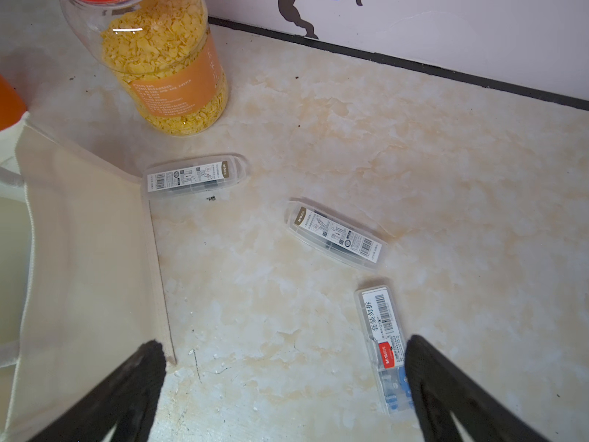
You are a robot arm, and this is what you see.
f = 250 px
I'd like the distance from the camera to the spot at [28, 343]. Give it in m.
Estimated at 0.163 m.
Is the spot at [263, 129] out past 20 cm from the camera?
yes
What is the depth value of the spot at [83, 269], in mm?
Somewhere near 213 mm.
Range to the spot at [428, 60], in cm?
Roughly 42.6 cm from the viewpoint.
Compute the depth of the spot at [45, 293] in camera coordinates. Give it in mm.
179 mm or so.
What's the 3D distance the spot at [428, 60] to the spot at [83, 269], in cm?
Just about 55.3 cm.
